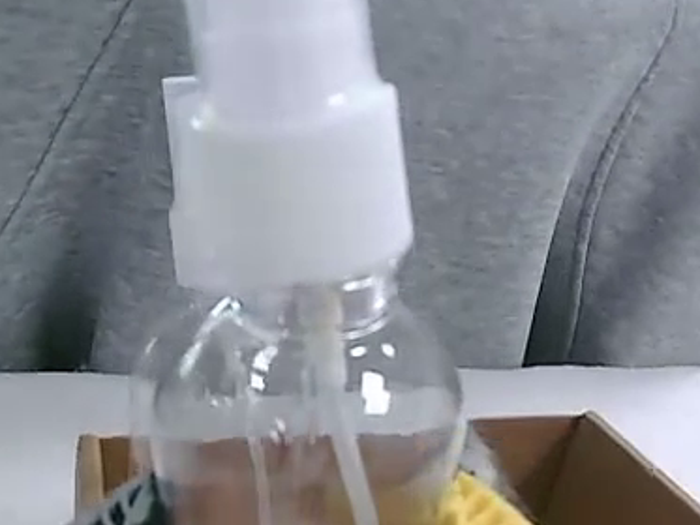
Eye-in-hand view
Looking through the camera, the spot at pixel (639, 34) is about 42 centimetres away.
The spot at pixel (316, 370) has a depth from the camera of 10 centimetres.
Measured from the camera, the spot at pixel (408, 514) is 10 centimetres away.
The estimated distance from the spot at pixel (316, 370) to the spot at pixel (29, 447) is 28 centimetres.
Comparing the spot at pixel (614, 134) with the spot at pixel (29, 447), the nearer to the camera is the spot at pixel (29, 447).
